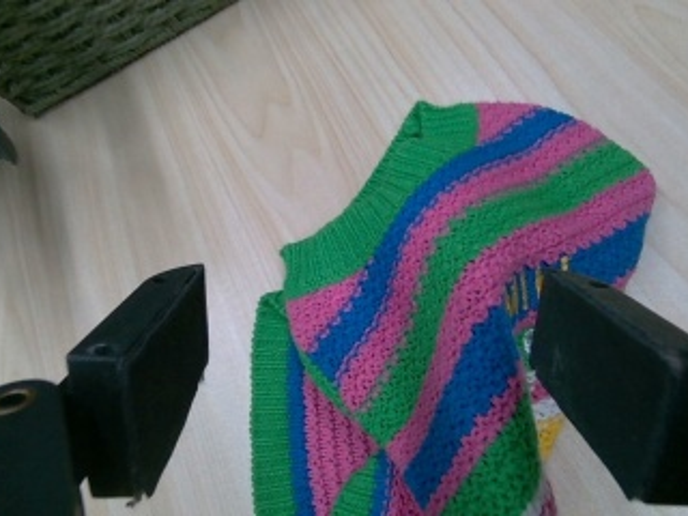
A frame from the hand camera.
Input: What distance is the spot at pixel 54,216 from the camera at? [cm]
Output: 26.4 centimeters.
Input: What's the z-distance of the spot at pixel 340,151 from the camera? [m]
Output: 0.231 meters.
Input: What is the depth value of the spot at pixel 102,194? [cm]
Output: 26.1 centimeters.
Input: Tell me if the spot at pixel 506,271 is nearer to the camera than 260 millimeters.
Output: Yes.
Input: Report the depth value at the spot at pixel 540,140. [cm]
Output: 18.8 centimeters.
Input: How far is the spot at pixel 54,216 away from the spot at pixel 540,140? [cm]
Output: 25.9 centimeters.
